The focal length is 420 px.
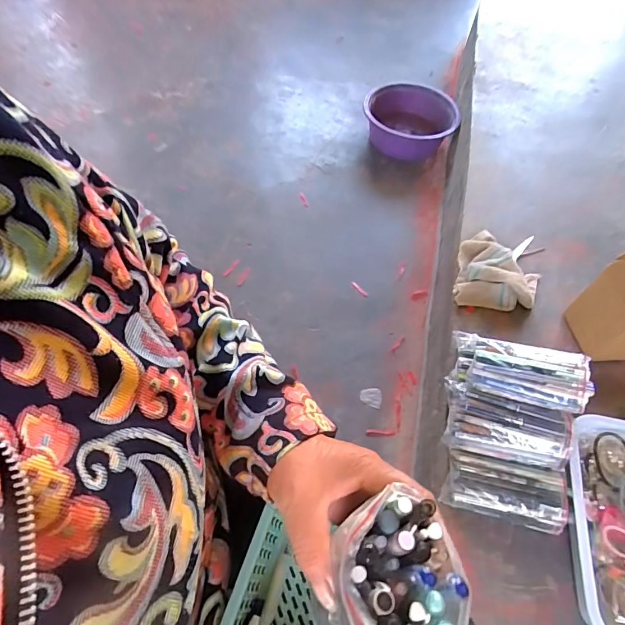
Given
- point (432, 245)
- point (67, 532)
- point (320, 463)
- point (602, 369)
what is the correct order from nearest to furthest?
1. point (67, 532)
2. point (320, 463)
3. point (602, 369)
4. point (432, 245)

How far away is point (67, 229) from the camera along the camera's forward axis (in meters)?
0.184

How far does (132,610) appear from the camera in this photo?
0.173 m

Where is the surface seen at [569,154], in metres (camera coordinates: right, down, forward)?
(0.625, -0.384, 1.017)

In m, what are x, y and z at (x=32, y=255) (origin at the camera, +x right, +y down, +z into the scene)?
(-0.117, -0.024, 0.175)

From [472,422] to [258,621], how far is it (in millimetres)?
416

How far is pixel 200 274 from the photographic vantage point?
36.4cm

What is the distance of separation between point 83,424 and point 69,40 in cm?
239.1

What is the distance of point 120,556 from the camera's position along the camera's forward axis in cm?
17.1

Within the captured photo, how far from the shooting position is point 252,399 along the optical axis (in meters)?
0.301

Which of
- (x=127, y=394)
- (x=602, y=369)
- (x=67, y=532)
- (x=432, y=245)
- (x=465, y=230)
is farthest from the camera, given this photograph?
(x=432, y=245)

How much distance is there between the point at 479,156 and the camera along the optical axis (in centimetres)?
100.9

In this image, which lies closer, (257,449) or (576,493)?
(257,449)

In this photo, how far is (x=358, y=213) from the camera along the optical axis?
1165mm

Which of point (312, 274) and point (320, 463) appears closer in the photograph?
point (320, 463)

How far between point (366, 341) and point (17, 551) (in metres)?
0.851

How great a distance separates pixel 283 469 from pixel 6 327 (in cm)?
16.7

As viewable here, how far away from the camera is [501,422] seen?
593 mm

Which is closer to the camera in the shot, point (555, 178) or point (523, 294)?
point (523, 294)

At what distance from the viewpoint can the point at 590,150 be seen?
102.0cm

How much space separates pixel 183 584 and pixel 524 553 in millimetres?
562

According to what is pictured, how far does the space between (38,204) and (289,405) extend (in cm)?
19.2

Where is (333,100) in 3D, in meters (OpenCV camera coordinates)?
(0.073, -0.741, 1.457)
